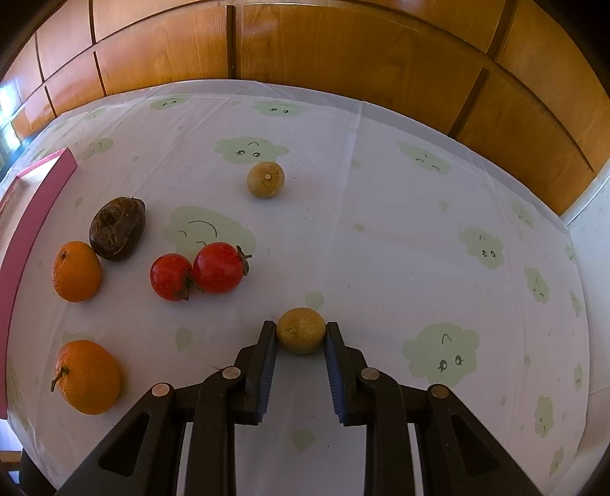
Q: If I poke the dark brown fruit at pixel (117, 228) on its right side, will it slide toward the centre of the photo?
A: no
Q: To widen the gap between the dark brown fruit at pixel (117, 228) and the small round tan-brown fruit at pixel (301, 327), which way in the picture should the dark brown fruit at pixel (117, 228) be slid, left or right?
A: left
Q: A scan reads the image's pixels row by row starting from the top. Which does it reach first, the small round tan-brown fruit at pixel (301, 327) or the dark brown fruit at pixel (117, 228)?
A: the dark brown fruit
